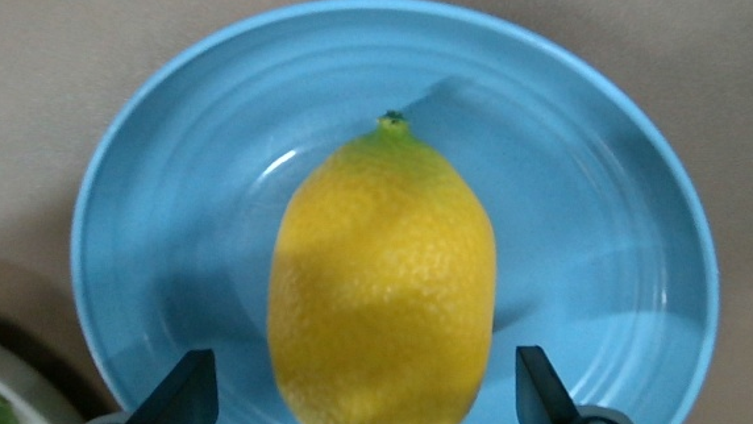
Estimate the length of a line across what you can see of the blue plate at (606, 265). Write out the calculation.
Physical size ≈ 18.9 cm
Edges: (73, 240), (711, 240)
Size in pixels = 711 − 73 = 638 px
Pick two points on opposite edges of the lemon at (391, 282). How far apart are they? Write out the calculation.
Physical size ≈ 6.3 cm
Edges: (271, 274), (493, 289)
Size in pixels = √((493 − 271)² + (289 − 274)²) = 223 px
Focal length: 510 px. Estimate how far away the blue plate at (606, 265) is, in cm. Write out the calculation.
Depth = focal length × physical size / size in pixels = 510 × 18.9 / 638 = 15.1 cm
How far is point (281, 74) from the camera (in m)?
0.151
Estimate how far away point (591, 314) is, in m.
0.167
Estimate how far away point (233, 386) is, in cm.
19.6
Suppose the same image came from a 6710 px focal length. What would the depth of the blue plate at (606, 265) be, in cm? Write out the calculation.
Depth = focal length × physical size / size in pixels = 6710 × 18.9 / 638 = 198.8 cm
